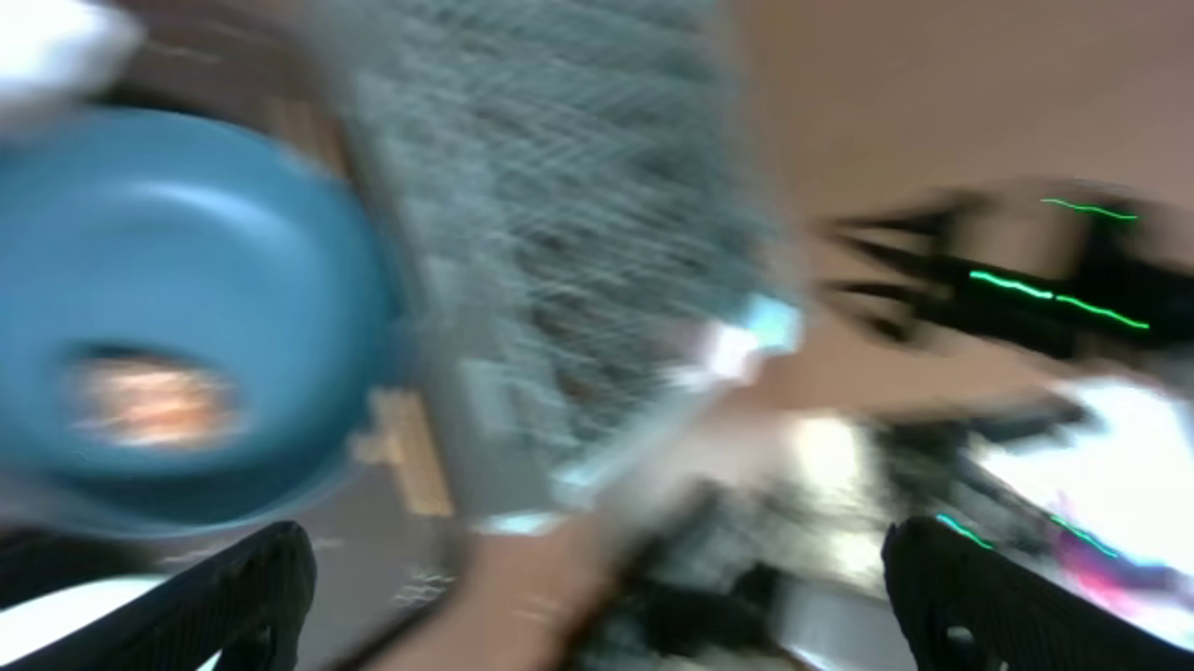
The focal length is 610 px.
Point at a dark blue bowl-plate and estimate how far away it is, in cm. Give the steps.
Location: (193, 252)
Edge pixels: (197, 120), (197, 528)
Size in the image = 528 - 120 = 408 px
Physical size ≈ 19.9 cm
Distance from the camera = focal length · physical size / size in the image = 610 · 19.9 / 408 = 29.8 cm
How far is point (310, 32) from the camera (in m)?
0.397
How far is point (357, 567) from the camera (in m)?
0.371
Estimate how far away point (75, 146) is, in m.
0.283
